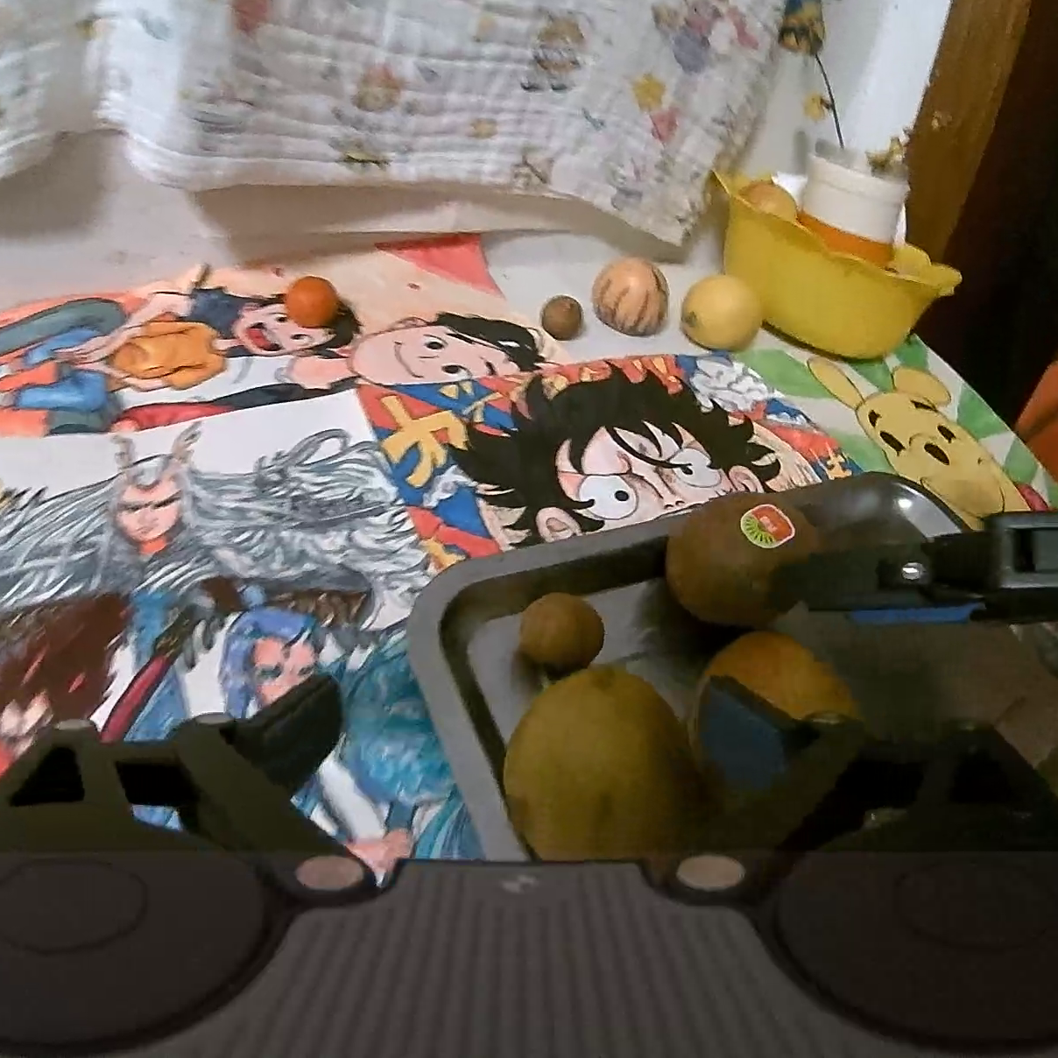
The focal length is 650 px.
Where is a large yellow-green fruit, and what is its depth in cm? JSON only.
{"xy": [598, 765], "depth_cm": 15.5}
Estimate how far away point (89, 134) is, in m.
0.271
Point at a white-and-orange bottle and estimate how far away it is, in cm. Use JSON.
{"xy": [856, 205], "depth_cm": 39.2}
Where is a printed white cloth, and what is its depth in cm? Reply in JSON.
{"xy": [375, 60], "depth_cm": 30.2}
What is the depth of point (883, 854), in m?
0.056
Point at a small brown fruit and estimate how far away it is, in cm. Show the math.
Pixel: (560, 631)
Opposite edges: (518, 635), (603, 635)
Size in the image = 603 − 518 = 85 px
Actual size ≈ 3.0 cm
Depth = focal length × actual size ÷ size in the image = 650 × 3.0 ÷ 85 = 22.9 cm
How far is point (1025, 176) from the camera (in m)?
0.440
